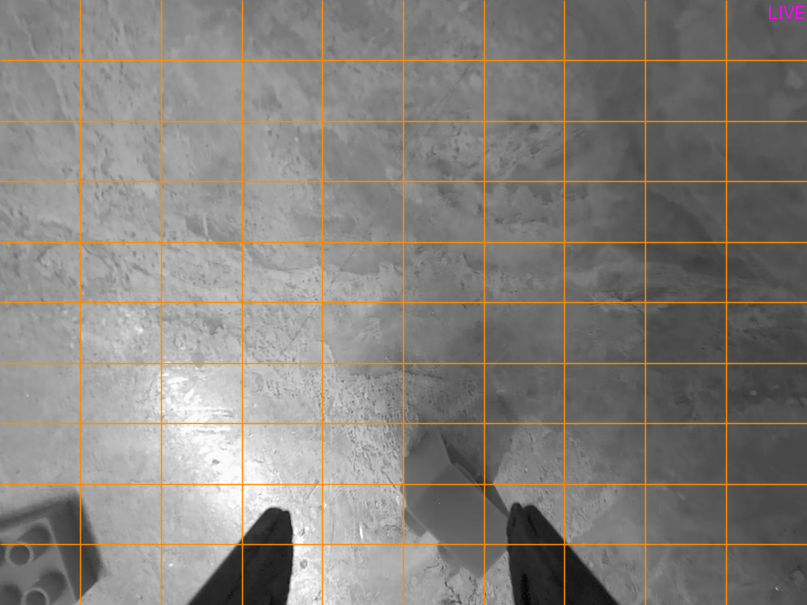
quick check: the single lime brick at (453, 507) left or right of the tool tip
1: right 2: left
1
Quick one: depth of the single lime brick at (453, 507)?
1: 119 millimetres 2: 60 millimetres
1
